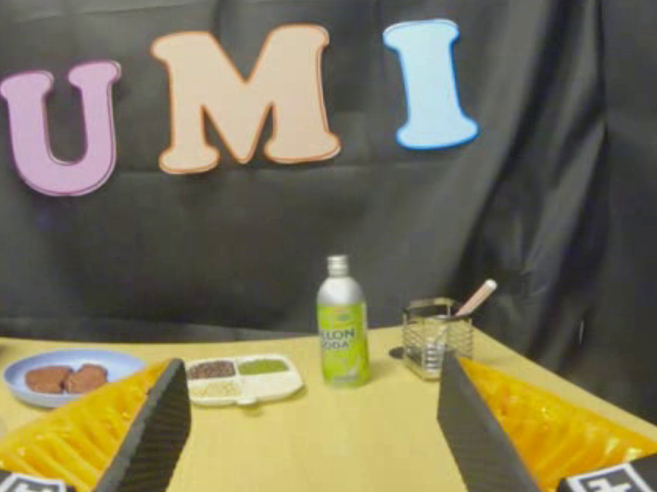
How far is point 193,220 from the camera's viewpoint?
1.034 m

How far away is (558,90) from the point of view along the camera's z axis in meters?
0.972

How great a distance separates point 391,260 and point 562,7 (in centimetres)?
73.9

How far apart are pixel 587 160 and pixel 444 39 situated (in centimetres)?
42.5

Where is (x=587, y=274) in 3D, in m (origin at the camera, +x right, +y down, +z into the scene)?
(0.554, 0.091, 1.017)

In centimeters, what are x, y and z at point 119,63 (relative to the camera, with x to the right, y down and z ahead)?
(-46.1, -44.4, 99.5)

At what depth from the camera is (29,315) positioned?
1035 mm

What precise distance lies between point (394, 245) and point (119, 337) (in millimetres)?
630

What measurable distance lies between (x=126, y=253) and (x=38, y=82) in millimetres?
498

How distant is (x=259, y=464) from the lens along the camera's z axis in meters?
0.485

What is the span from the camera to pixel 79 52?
0.989 m

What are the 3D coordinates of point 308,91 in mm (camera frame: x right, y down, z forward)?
(-42, -362, 1014)

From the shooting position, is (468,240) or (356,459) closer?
(356,459)

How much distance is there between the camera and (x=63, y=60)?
3.243 feet

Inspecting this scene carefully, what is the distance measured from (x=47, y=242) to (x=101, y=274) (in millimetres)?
154

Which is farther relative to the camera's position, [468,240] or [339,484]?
[468,240]

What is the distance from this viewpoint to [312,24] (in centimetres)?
100.2

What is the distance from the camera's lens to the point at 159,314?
1.062 m

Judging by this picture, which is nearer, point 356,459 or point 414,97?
point 356,459

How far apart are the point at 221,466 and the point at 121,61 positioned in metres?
0.948

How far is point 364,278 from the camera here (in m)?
1.050
